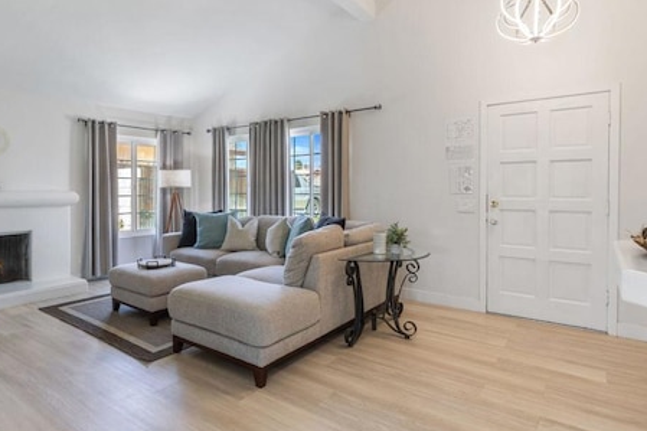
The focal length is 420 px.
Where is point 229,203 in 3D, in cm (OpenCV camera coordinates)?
(-141, -18, 610)

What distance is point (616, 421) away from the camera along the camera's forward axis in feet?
7.97

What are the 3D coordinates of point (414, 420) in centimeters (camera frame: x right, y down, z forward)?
(46, 107, 234)

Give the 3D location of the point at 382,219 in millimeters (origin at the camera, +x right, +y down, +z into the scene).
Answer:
(625, 34, 4698)

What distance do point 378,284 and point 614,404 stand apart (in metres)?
1.73

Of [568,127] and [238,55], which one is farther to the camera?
[238,55]

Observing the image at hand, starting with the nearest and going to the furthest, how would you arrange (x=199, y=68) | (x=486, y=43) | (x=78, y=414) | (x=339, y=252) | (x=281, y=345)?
(x=78, y=414)
(x=281, y=345)
(x=339, y=252)
(x=486, y=43)
(x=199, y=68)

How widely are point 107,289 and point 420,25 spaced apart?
4.54 m

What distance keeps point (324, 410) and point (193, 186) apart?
4.85m

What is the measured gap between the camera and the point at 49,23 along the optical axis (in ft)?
11.7

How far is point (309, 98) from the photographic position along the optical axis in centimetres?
518

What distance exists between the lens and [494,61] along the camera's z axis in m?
3.98

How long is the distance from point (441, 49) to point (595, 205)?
6.46 feet

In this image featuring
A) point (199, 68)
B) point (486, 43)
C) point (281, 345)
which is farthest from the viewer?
point (199, 68)

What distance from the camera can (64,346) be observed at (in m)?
3.03

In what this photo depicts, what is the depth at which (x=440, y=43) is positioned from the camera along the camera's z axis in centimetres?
424

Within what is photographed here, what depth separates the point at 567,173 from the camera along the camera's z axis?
3.78 m

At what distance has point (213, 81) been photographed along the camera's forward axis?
556cm

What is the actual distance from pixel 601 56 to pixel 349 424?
136 inches

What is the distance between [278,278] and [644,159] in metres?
3.01

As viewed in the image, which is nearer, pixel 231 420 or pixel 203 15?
pixel 231 420

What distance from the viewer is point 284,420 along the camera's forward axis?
2268mm

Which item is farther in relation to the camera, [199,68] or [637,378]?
[199,68]
